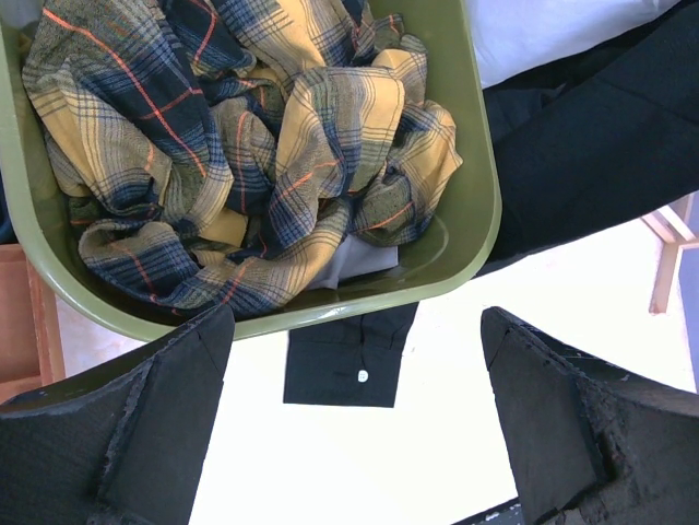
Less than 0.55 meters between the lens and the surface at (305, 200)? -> yes
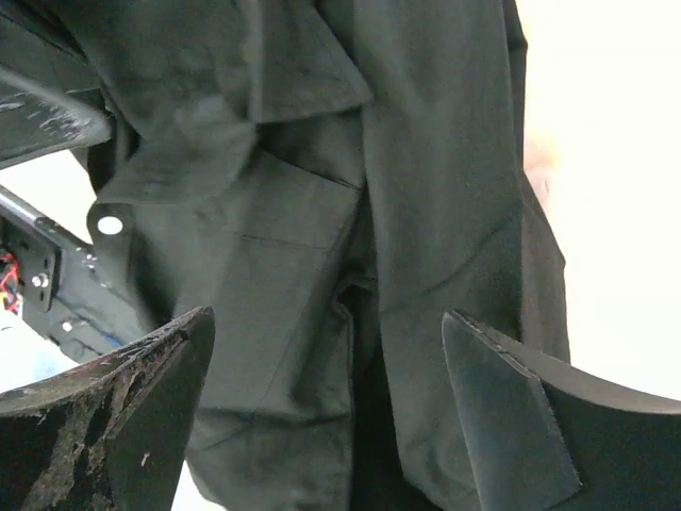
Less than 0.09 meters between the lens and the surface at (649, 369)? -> no
